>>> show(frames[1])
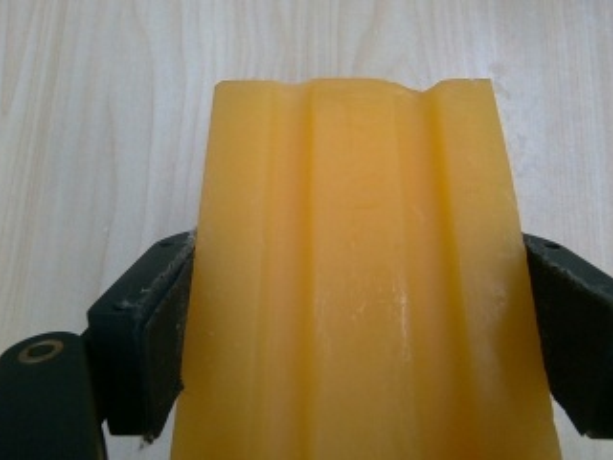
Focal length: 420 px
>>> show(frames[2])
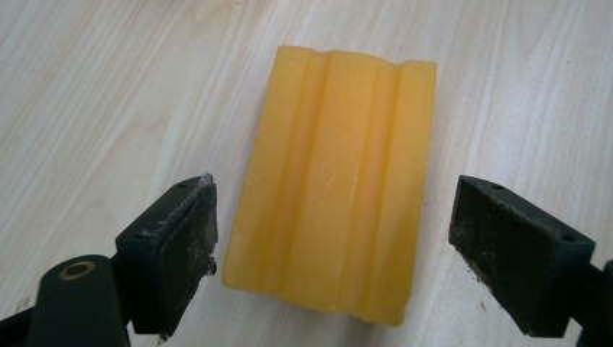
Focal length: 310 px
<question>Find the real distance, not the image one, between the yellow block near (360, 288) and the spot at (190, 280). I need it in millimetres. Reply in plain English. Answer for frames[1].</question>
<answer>Somewhere around 34 mm.</answer>
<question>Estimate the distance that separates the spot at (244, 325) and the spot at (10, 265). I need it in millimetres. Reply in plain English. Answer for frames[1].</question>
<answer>Best guess: 162 mm.</answer>
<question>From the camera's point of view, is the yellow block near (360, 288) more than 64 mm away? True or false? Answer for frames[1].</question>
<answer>true</answer>
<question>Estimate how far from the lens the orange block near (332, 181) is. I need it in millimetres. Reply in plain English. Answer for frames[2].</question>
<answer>122 mm.</answer>
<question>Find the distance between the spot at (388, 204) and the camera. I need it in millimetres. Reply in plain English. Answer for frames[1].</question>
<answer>It's 85 mm away.</answer>
